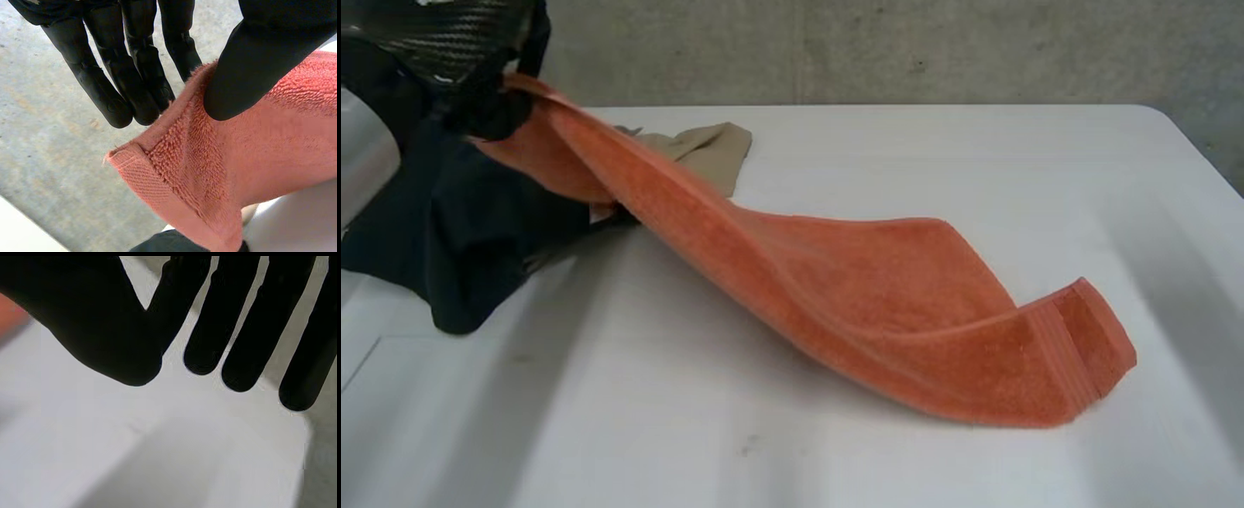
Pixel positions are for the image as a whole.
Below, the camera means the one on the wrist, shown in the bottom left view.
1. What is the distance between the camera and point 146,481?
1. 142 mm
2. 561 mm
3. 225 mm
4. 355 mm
4. 355 mm
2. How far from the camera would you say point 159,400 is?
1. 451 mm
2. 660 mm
1. 451 mm
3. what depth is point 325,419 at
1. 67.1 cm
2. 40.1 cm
1. 67.1 cm
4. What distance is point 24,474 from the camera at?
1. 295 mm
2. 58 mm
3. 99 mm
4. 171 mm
1. 295 mm
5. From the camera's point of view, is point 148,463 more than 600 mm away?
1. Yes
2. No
2. No
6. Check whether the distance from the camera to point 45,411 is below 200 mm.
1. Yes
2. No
2. No
